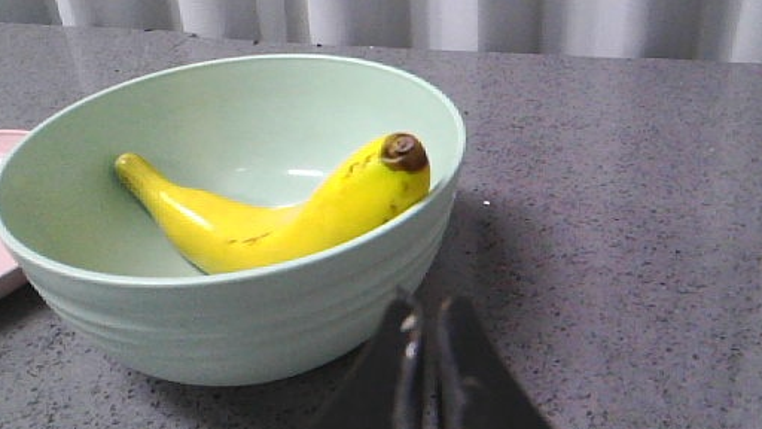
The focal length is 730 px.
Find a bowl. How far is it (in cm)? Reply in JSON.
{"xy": [250, 128], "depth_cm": 40.8}
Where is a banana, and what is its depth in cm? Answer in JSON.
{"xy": [221, 233], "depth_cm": 34.2}
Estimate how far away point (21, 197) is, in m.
0.303
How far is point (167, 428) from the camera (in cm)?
29.7
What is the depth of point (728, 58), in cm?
62.8
